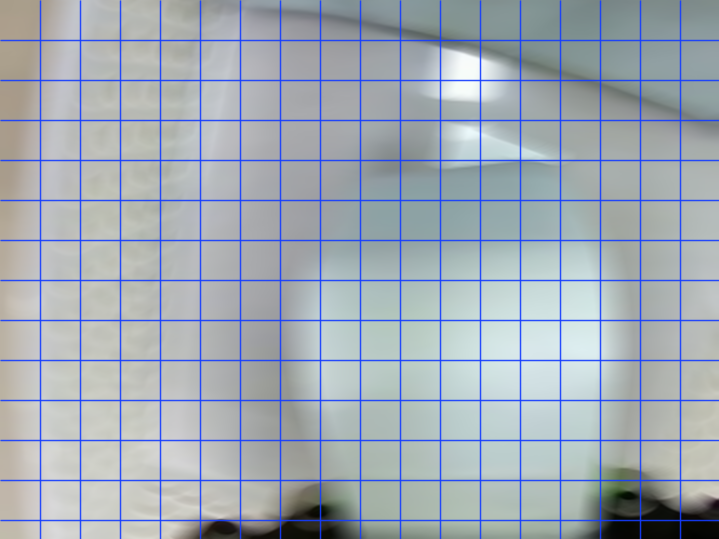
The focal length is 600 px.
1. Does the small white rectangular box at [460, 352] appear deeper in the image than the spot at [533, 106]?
No.
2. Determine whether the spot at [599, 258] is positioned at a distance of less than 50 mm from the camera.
No.
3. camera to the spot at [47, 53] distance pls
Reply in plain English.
It's about 194 mm away.
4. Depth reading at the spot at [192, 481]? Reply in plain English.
It's 218 mm away.
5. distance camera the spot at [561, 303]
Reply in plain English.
The camera is 83 mm from the spot at [561, 303].
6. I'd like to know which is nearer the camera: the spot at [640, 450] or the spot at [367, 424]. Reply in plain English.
The spot at [367, 424] sits closer.
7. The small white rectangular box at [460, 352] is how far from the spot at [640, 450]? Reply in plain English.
Close to 158 mm.
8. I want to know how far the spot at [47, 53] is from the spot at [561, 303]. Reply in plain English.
My estimate is 203 mm.
